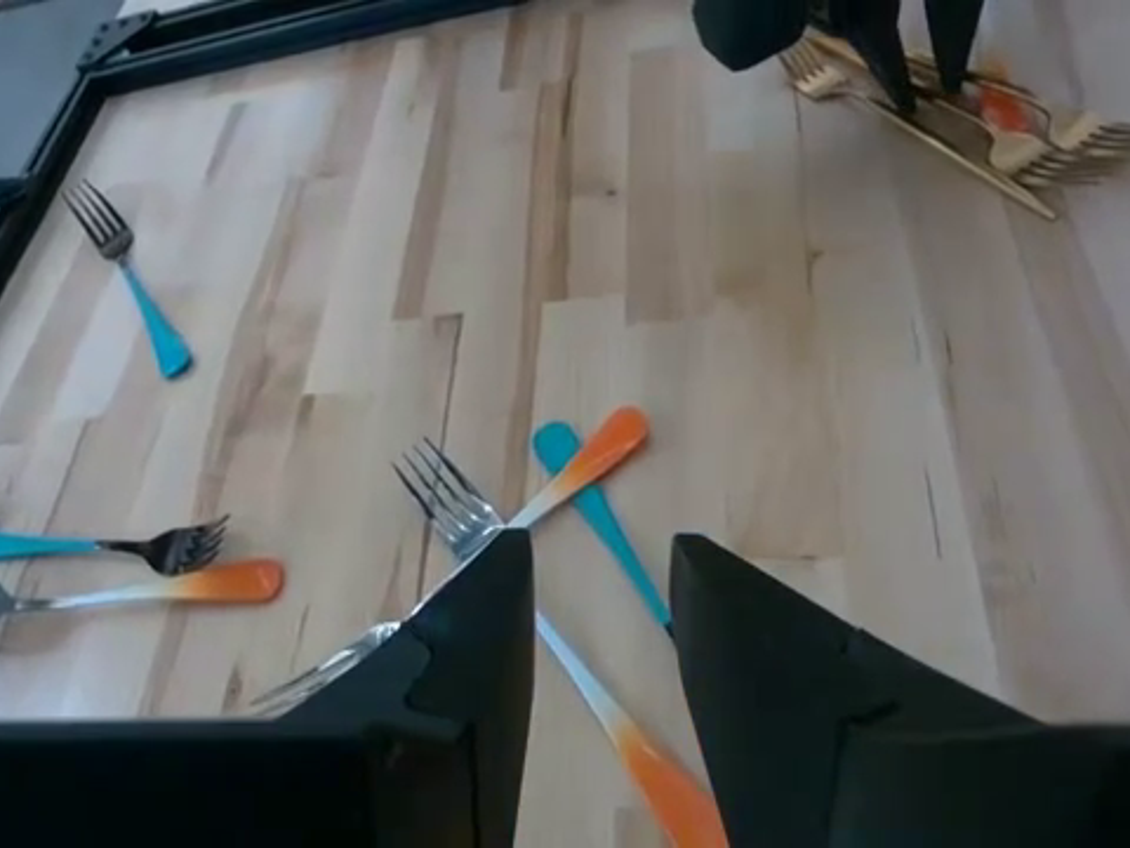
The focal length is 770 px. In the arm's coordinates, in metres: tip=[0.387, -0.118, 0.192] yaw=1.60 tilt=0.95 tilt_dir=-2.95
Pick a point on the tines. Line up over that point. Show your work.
Tines: pixel (446, 493)
Going straight down, the gripper lands at: (694, 784)
Gap right in the image ≈ -0.099 m
Gap up in the image ≈ 0.129 m
Image right, in the arm's axes = (cos(yaw), sin(yaw)) = (cos(1.60), sin(1.60)) = (-0.029, 1.000)
Image up, in the arm's axes = (-sin(yaw), cos(yaw)) = (-1.000, -0.029)
Move = gap right × image right + gap up × image up = -0.099 × (-0.029, 1.000) + 0.129 × (-1.000, -0.029) = (-0.126, -0.103) m
Target = tip + move = (0.387, -0.118) + (-0.126, -0.103) = (0.261, -0.221) m
Distance to move = √((-0.126)² + (-0.103)²) = 0.163 m
Lined up before the move (within 0.02 m)? 0.163 ≥ 0.02, so no
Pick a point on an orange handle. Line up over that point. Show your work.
Orange handle: pixel (657, 778)
Going straight down, the gripper lands at: (694, 784)
Gap right in the image ≈ -0.013 m
Gap up in the image ≈ 0.002 m
Image right, in the arm's axes = (cos(yaw), sin(yaw)) = (cos(1.60), sin(1.60)) = (-0.029, 1.000)
Image up, in the arm's axes = (-sin(yaw), cos(yaw)) = (-1.000, -0.029)
Move = gap right × image right + gap up × image up = -0.013 × (-0.029, 1.000) + 0.002 × (-1.000, -0.029) = (-0.002, -0.013) m
Target = tip + move = (0.387, -0.118) + (-0.002, -0.013) = (0.385, -0.131) m
Distance to move = √((-0.002)² + (-0.013)²) = 0.013 m
Lined up before the move (within 0.02 m)? 0.013 < 0.02, so yes
